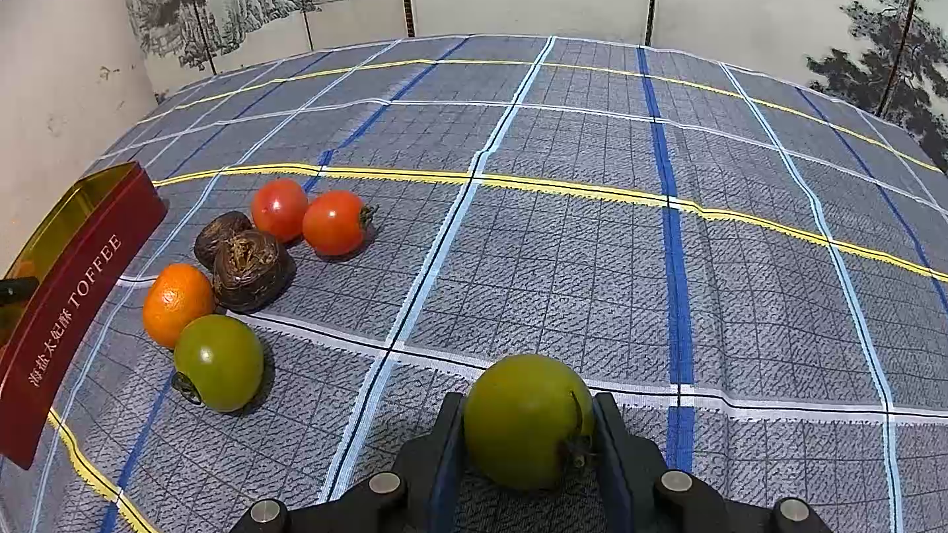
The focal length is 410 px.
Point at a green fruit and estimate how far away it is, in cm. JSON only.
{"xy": [526, 412], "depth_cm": 9.5}
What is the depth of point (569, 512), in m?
0.106
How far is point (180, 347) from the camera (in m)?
0.106
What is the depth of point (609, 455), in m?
0.087
